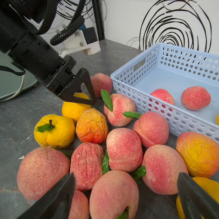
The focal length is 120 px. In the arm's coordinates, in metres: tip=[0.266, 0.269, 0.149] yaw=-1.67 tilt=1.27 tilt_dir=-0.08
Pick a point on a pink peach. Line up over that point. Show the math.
Pink peach: pixel (113, 193)
Going straight down, the gripper lands at: (131, 204)
Error right in the picture ≈ -0.021 m
Error up in the picture ≈ 0.009 m
Picture right, in the arm's axes = (cos(yaw), sin(yaw)) = (cos(-1.67), sin(-1.67)) = (-0.099, -0.995)
Picture up, in the arm's axes = (-sin(yaw), cos(yaw)) = (0.995, -0.099)
Move = error right × picture right + error up × picture up = -0.021 × (-0.099, -0.995) + 0.009 × (0.995, -0.099) = (0.011, 0.020) m
New position = tip + move = (0.266, 0.269) + (0.011, 0.020) = (0.277, 0.289) m
Distance to move = √(0.011² + 0.020²) = 0.023 m
Lined up before the move (within 0.02 m)? 0.023 ≥ 0.02, so no
